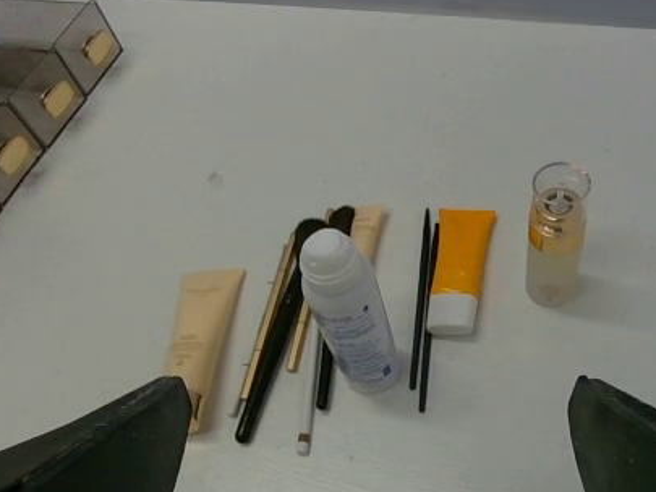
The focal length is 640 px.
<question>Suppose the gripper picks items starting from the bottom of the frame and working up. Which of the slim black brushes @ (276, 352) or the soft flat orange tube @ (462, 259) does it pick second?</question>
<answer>The soft flat orange tube</answer>
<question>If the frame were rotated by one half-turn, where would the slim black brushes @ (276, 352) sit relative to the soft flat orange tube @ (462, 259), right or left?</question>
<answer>Right</answer>
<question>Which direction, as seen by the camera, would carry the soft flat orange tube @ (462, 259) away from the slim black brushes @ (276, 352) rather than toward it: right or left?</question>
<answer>Right</answer>
